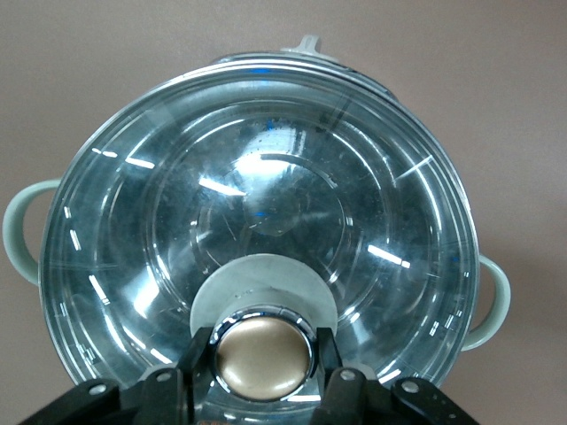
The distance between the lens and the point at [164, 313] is 22 cm.
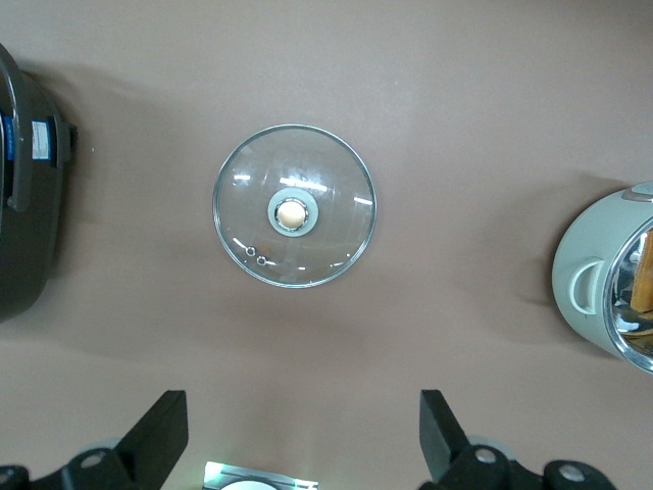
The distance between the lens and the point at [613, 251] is 48 cm.
